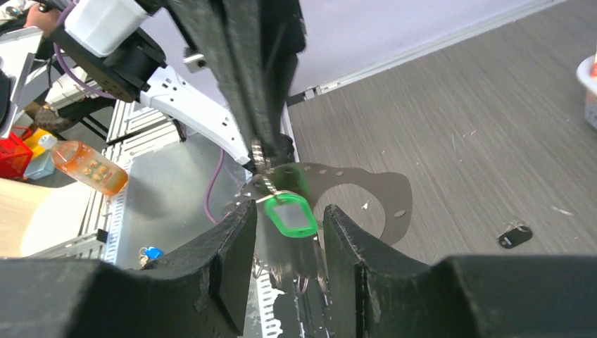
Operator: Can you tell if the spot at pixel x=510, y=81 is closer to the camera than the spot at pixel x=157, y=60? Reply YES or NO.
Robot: NO
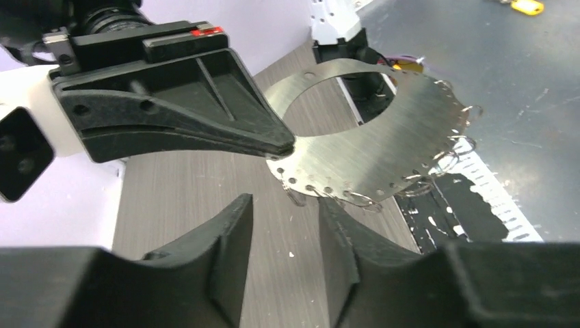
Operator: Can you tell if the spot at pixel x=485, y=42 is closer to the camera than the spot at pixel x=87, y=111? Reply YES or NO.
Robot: NO
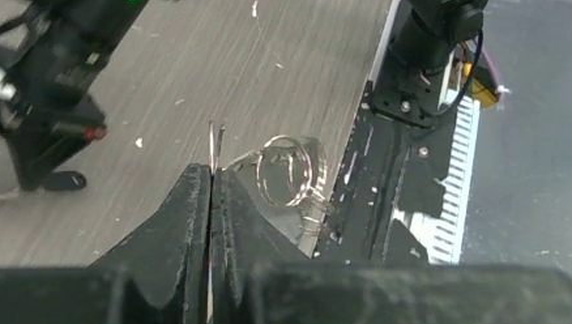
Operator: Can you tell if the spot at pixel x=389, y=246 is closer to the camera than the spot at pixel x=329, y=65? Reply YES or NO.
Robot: YES
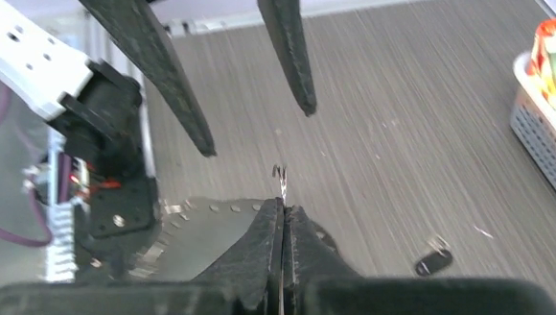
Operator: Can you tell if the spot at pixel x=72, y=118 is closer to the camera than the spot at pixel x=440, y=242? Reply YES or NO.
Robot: YES
